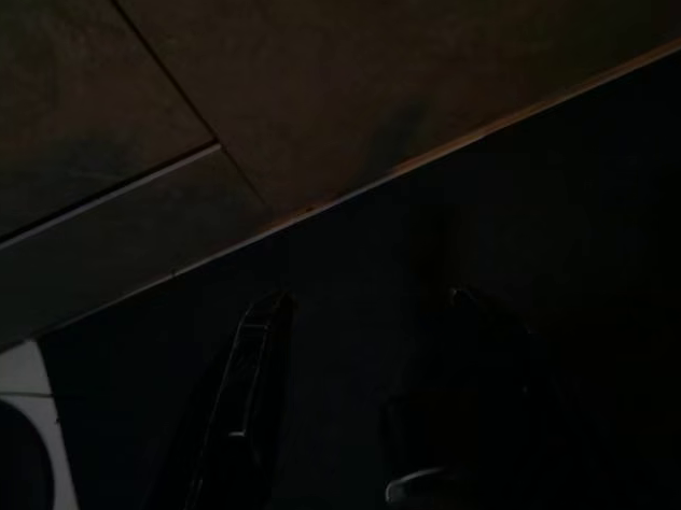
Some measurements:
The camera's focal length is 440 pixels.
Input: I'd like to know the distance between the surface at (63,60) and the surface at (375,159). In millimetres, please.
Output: Roughly 411mm in a straight line.
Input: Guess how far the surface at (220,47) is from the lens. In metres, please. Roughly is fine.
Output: 0.32m or so.
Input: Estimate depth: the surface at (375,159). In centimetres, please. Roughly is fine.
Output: Somewhere near 62cm.
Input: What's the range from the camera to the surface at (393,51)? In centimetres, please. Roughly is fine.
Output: It's 41cm away.
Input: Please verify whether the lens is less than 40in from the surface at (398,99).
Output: Yes.
